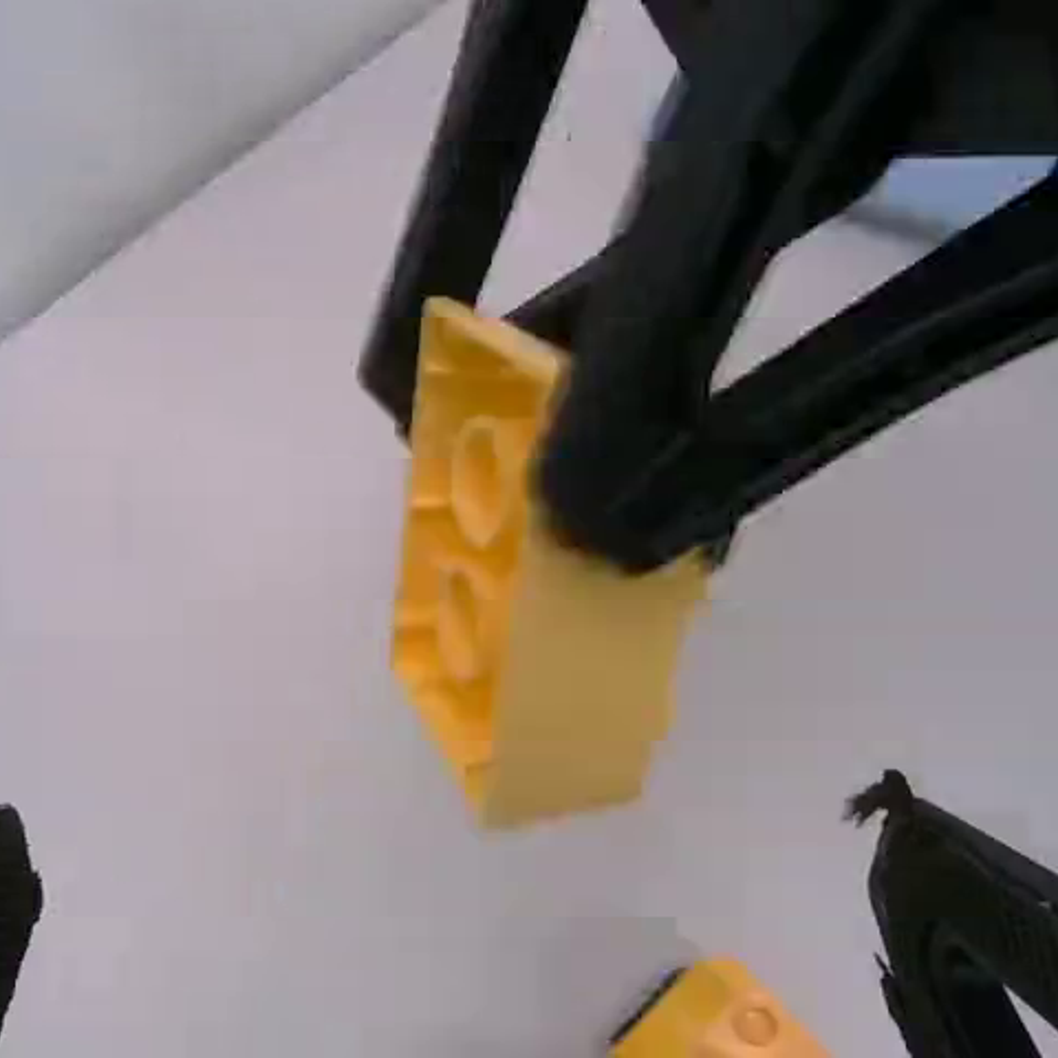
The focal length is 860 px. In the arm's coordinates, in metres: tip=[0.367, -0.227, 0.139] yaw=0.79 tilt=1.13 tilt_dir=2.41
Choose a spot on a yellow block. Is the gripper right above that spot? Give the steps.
Yellow block: pixel (576, 686)
Where the gripper would land: (453, 849)
Error right in the picture ≈ 0.014 m
Error up in the picture ≈ 0.008 m
Picture right, in the arm's axes = (cos(yaw), sin(yaw)) = (cos(0.79), sin(0.79)) = (0.704, 0.710)
Picture up, in the arm's axes = (-sin(yaw), cos(yaw)) = (-0.710, 0.704)
Move = error right · picture right + error up · picture up = 0.014 · (0.704, 0.710) + 0.008 · (-0.710, 0.704) = (0.004, 0.016) m
Goal = tip + move = (0.367, -0.227) + (0.004, 0.016) = (0.371, -0.211) m
Distance to move = √(0.004² + 0.016²) = 0.016 m
Lined up (within 0.02 m)? 0.016 < 0.02, so yes
